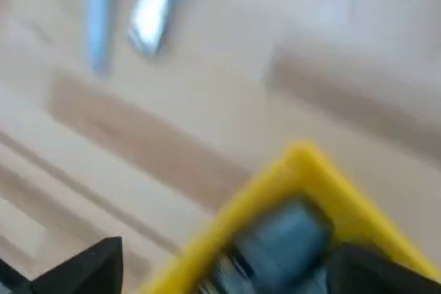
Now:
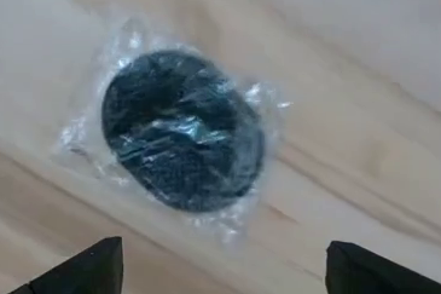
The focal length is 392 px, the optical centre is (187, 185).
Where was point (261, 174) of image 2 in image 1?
out of view
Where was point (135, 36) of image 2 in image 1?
out of view
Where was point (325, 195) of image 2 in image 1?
out of view
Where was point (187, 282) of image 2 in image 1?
out of view
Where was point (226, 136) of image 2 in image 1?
out of view
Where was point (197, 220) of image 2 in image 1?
out of view
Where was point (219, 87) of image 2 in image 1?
out of view
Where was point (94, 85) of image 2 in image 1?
out of view
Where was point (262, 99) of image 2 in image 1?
out of view
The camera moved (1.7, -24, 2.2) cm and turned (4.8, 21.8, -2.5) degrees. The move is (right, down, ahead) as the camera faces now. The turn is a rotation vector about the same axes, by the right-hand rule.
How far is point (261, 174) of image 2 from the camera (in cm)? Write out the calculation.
Match in image 1: out of view, so can't triangulate
Depth by eye ~ 22.5 cm
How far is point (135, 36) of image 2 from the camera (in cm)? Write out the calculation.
Match in image 1: out of view, so can't triangulate
Depth by eye ~ 22.3 cm
